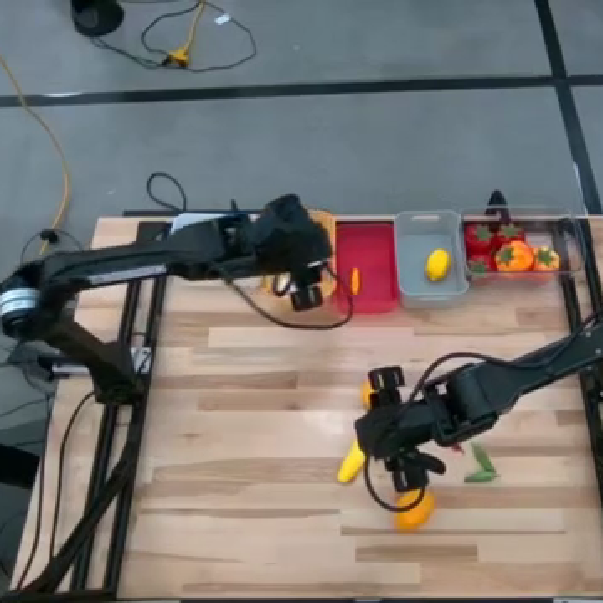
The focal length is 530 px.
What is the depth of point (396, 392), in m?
0.798
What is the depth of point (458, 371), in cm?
65.8
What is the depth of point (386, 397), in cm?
79.5
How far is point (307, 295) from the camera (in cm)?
84.1
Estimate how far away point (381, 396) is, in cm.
79.1
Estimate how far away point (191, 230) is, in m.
0.713
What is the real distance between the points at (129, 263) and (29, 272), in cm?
14.4
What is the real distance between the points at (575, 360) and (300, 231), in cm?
38.3
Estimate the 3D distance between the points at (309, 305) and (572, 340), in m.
0.391
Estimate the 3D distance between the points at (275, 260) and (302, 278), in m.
0.084
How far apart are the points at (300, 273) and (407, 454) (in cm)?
32.4
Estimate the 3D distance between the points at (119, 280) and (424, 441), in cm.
44.1
